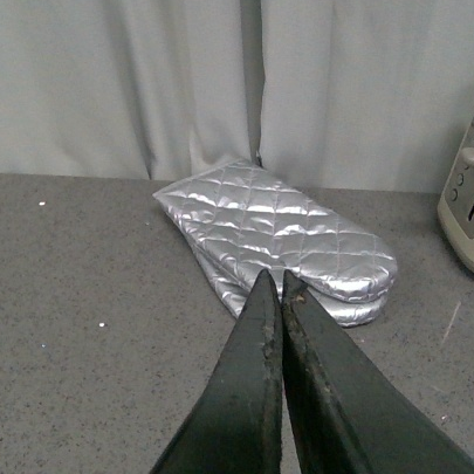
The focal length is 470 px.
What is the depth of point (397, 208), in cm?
61.5
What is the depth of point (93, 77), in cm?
57.0
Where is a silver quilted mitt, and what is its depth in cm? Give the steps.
Pixel: (244, 222)
Edge pixels: (160, 190), (375, 316)
Size in the image = sqrt((375 - 160)^2 + (316 - 190)^2) = 249 px
True size ≈ 27.5 cm
Depth = focal length * true size / size in the image = 470 * 27.5 / 249 = 51.9 cm
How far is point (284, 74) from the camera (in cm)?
53.8
